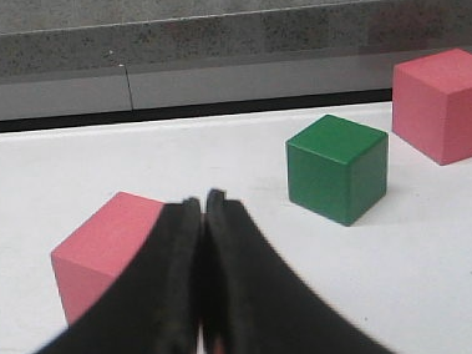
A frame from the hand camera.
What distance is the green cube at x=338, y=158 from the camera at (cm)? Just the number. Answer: 38.6
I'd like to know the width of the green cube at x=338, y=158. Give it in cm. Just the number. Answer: 7.0
